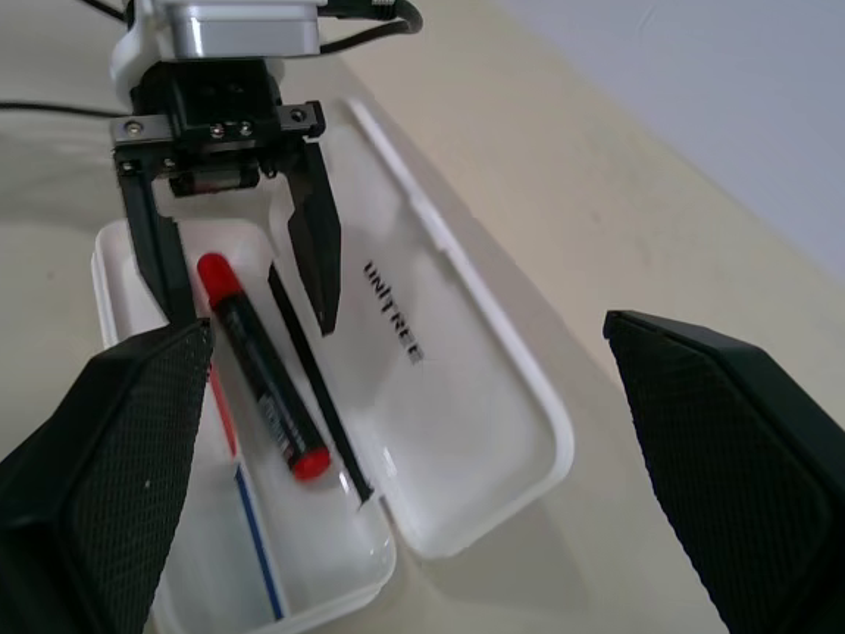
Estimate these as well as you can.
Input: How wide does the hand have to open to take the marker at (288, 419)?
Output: 0.7 inches
